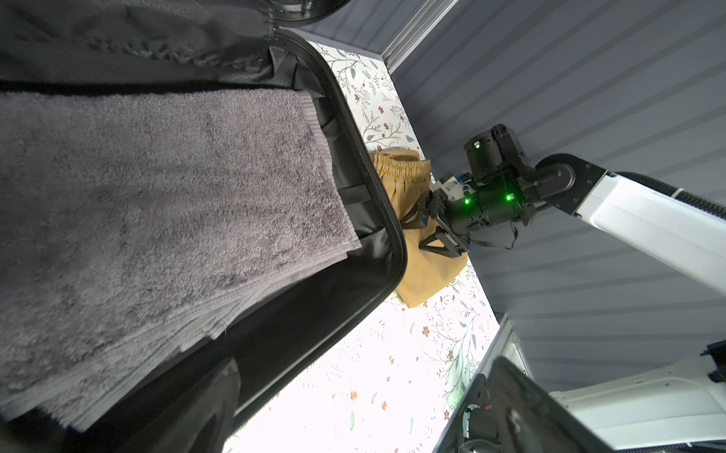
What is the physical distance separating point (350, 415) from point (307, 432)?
60 mm

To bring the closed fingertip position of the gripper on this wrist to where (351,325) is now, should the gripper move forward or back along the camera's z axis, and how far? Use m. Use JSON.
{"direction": "forward", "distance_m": 0.152}

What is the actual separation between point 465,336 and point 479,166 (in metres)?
0.340

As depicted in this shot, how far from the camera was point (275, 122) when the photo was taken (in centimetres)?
29.8

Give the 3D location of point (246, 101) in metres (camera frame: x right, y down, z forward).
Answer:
(-0.129, -0.131, 0.283)

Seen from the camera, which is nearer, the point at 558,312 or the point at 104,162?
the point at 104,162

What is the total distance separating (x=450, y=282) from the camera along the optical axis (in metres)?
0.531

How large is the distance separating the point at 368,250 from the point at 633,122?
520mm

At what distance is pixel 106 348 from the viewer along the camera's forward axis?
0.176 metres

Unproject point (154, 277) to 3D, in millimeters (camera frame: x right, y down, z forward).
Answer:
(-166, 38, 202)

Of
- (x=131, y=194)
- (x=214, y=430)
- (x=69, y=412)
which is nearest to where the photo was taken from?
(x=214, y=430)

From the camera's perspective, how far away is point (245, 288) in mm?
243

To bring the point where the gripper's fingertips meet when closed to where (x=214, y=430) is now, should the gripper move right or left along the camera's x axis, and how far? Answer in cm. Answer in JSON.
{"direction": "left", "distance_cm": 4.7}

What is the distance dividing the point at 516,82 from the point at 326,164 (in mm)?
486

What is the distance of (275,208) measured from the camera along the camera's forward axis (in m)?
0.280

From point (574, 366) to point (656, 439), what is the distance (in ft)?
1.238

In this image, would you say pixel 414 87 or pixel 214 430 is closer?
pixel 214 430

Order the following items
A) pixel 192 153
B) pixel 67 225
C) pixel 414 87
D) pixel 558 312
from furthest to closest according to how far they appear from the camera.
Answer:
pixel 414 87
pixel 558 312
pixel 192 153
pixel 67 225

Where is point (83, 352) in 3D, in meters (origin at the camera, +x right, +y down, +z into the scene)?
(-0.185, 0.078, 0.168)

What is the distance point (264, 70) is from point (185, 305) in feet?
0.914

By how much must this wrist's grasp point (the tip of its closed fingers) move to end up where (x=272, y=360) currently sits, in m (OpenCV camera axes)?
(-0.078, 0.058, 0.126)

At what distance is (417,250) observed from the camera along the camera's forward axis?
49.4 centimetres

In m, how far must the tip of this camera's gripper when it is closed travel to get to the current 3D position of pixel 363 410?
0.309

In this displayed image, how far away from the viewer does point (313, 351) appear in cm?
21.9

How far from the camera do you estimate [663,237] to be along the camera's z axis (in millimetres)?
263

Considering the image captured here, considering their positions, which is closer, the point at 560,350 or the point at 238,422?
the point at 238,422

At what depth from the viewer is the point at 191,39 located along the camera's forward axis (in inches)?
9.96
